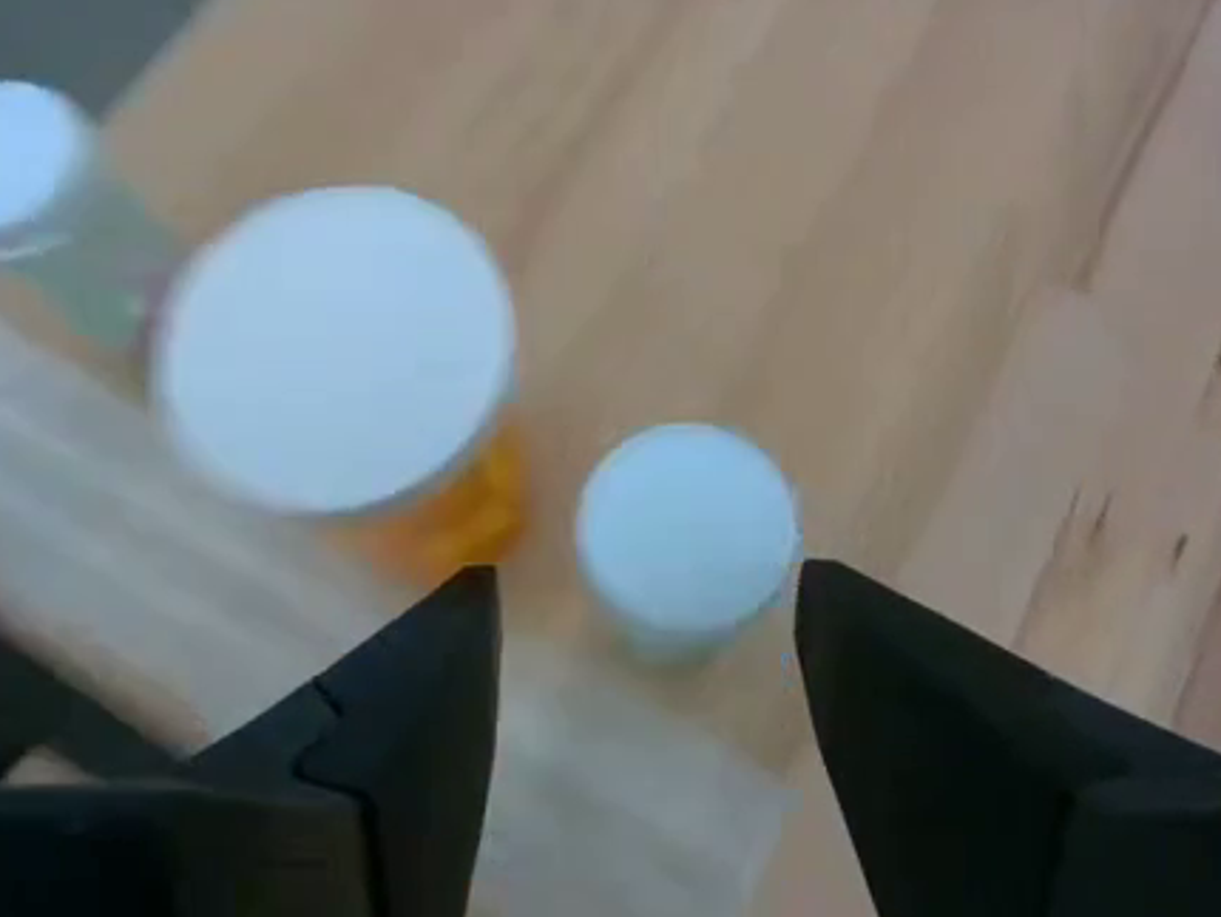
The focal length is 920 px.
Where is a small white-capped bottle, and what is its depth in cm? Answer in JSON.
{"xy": [1, 180], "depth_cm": 13.2}
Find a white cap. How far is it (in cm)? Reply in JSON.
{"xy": [336, 342], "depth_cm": 11.1}
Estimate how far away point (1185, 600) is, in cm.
30.5
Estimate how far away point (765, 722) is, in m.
0.158
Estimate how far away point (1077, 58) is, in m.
0.377
